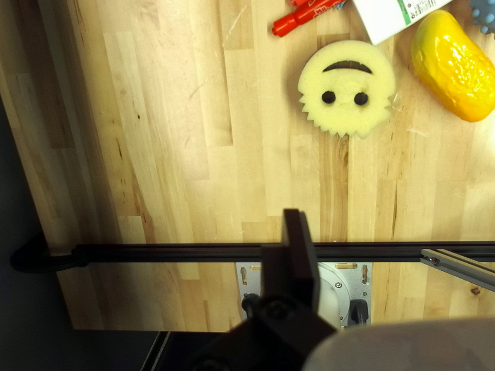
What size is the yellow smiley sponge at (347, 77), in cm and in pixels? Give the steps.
True size ~ 9.6 cm
Edge pixels: (337, 133), (355, 40)
Size in the image = sqrt((355 - 337)**2 + (133 - 40)**2) = 95 px
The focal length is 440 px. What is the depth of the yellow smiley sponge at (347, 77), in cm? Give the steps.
Distance = focal length * true size / size in the image = 440 * 9.6 / 95 = 44.5 cm
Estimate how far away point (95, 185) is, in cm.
60.2
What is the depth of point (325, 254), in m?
0.590
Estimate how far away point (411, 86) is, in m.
0.492
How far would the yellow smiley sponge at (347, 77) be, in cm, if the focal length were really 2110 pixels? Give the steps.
Distance = focal length * true size / size in the image = 2110 * 9.6 / 95 = 213.2 cm
